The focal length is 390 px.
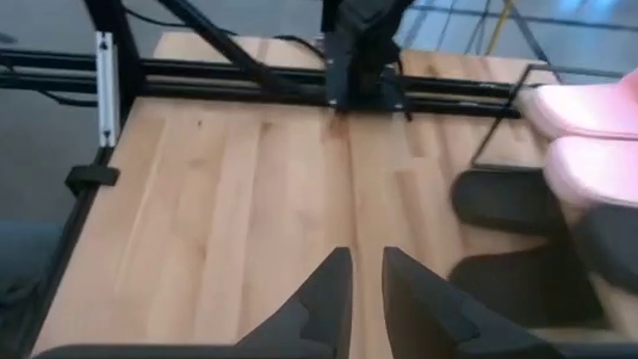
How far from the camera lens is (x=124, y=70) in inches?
22.82

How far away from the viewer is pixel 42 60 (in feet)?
2.044

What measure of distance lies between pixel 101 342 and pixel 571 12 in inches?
126.22

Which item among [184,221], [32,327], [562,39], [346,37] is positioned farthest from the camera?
[562,39]

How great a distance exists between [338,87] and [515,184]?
30.8 cm

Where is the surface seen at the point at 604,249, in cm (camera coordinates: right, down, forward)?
(23.1, 5.7, 30.0)

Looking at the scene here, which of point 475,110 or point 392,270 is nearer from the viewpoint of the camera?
point 392,270

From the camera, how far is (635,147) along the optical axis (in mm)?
378

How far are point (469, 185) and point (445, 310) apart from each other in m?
0.489

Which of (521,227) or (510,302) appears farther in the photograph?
(521,227)

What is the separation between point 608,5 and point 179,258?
3.459 metres

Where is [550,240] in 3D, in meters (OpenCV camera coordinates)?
(0.302, 0.079, 0.488)

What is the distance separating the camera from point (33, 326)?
397 mm

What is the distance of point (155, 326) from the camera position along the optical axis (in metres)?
0.406

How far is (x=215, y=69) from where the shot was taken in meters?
0.644

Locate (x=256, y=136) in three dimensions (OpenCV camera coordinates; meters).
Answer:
(-0.093, -0.064, 0.589)

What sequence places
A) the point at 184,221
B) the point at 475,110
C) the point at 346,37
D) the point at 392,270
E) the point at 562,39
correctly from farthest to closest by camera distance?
1. the point at 562,39
2. the point at 475,110
3. the point at 346,37
4. the point at 184,221
5. the point at 392,270

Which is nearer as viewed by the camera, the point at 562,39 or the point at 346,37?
the point at 346,37

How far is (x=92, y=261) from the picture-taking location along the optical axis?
1.462ft

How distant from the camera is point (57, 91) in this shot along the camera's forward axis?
0.619 metres

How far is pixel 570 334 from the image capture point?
16.21 inches

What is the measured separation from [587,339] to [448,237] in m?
0.186

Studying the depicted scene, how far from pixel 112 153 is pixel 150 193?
96mm
